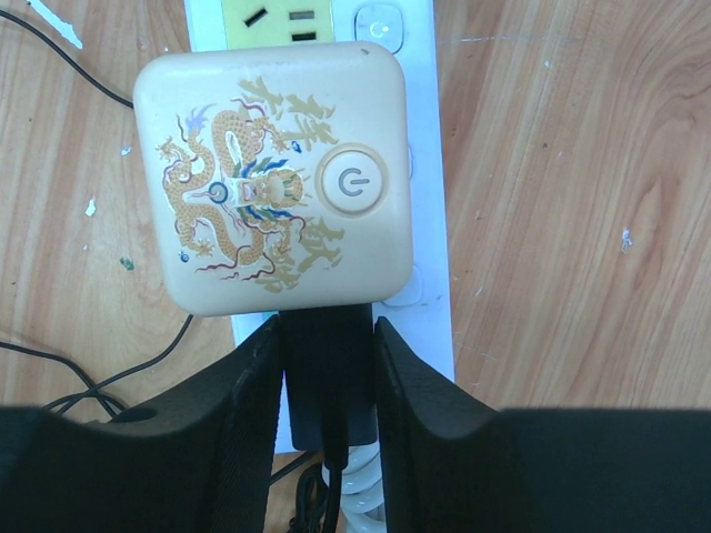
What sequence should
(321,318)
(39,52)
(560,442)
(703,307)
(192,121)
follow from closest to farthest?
(560,442) < (192,121) < (321,318) < (39,52) < (703,307)

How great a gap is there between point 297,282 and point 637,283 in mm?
172

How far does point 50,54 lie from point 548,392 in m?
0.243

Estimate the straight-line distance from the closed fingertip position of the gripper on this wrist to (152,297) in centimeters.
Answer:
8.5

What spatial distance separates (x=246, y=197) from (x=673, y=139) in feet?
0.613

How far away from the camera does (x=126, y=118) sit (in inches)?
6.97

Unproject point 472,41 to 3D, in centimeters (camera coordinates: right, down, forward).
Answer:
(4.5, -8.6, 18.3)

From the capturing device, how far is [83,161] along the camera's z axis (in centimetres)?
17.9

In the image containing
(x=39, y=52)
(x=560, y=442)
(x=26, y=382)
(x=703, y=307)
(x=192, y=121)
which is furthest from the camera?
(x=703, y=307)

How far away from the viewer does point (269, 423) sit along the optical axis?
11.1 centimetres

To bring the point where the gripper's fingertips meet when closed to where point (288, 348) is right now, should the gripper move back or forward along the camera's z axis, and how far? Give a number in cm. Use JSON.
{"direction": "back", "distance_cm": 2.2}

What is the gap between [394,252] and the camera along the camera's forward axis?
0.102m

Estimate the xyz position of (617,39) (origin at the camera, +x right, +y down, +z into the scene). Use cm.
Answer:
(10.3, -8.9, 18.7)

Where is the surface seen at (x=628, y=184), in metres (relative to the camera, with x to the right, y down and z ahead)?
(0.113, -0.034, 0.199)

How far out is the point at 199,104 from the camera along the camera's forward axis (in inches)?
3.68

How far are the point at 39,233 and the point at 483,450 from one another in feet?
0.653

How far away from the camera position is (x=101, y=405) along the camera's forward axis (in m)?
0.199

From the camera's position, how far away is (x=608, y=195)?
0.655 ft

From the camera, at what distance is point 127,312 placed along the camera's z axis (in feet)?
0.630

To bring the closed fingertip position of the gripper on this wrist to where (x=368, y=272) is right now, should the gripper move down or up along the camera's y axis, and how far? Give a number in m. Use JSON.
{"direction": "up", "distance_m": 0.017}

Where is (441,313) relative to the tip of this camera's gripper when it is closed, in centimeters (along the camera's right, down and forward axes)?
(3.7, -0.3, 0.9)

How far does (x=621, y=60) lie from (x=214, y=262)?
180 mm

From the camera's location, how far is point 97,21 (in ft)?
0.557

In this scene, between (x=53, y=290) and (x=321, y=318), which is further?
(x=53, y=290)

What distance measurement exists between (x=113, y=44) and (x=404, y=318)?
144 millimetres

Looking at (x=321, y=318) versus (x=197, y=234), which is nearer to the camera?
(x=197, y=234)

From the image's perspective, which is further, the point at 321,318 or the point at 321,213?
the point at 321,318
